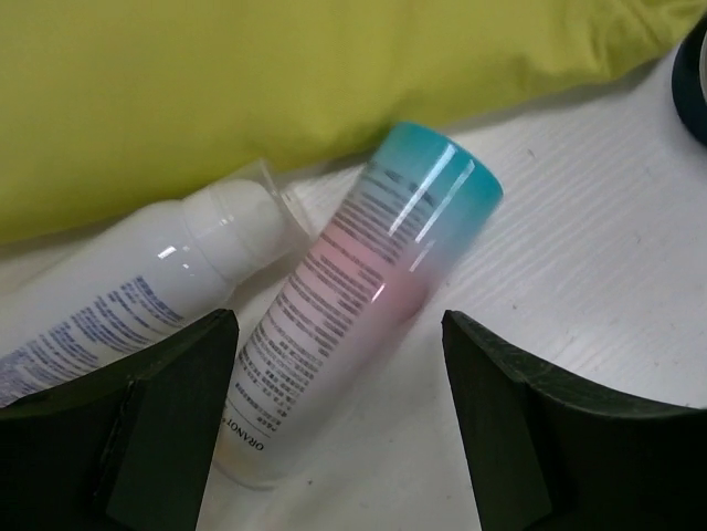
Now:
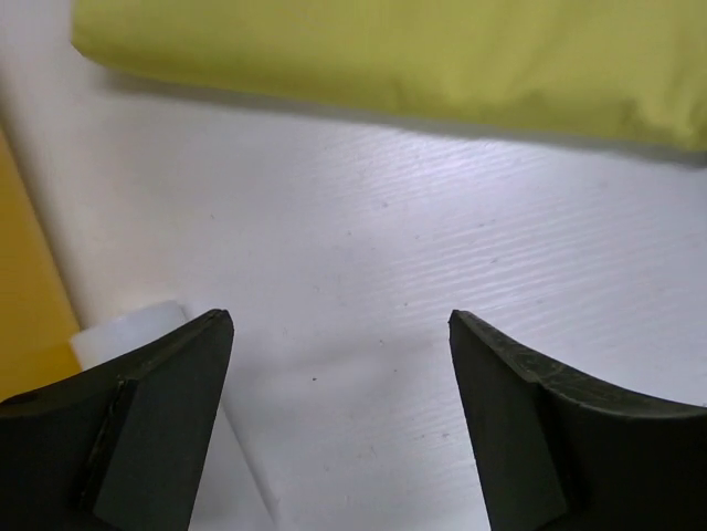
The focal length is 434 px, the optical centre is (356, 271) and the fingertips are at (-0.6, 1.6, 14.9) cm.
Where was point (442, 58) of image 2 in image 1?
[292, 97]
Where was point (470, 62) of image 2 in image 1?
[324, 88]
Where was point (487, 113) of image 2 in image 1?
[368, 133]
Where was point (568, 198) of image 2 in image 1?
[501, 181]
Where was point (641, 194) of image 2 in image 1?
[576, 145]
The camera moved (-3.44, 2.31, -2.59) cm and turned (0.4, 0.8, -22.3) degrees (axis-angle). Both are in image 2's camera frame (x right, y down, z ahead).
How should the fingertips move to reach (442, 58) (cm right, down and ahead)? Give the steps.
Match in image 1: (292, 97)
Lens distortion: small
Corrected for the turn = (292, 97) rotated by (-0.4, -0.8, 22.3) degrees = (356, 88)
Disparity in x = 356 − 442 = -86 px
Pixels from centre = 356 − 356 = 0 px
Depth = (focal length × move right − pixels from centre × move ahead) / disparity = (434 × (-3.44) − 0 × (-2.59)) / (-86) = (-1492.96 − 0) / (-86) = -1492.96 / (-86) = 17.4 cm
Right of the camera = (x − centre x) × depth / focal length = (442 − 356) × 17.4 / 434 = 3.4 cm
Down from the camera = (y − centre y) × depth / focal length = (58 − 271) × 17.4 / 434 = -8.5 cm
From the fingertips = (right, down, depth) − fingertips = (3.4, -8.5, 17.4) − (-0.6, 1.6, 14.9) = (4.0, -10.1, 2.5) cm
Between the fingers? no
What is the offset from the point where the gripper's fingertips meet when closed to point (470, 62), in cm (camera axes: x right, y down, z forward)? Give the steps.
Match in image 1: (324, 88)
Lens distortion: small
Corrected for the turn = (324, 88) rotated by (-0.4, -0.8, 22.3) degrees = (389, 92)
Disparity in x = 389 − 470 = -81 px
Pixels from centre = 389 − 356 = 33 px
Depth = (focal length × move right − pixels from centre × move ahead) / disparity = (434 × (-3.44) − 33 × (-2.59)) / (-81) = (-1492.96 − (-85.47)) / (-81) = -1407.49 / (-81) = 17.4 cm
Right of the camera = (x − centre x) × depth / focal length = (470 − 356) × 17.4 / 434 = 4.6 cm
Down from the camera = (y − centre y) × depth / focal length = (62 − 271) × 17.4 / 434 = -8.4 cm
From the fingertips = (right, down, depth) − fingertips = (4.6, -8.4, 17.4) − (-0.6, 1.6, 14.9) = (5.2, -10.0, 2.5) cm
Between the fingers? no
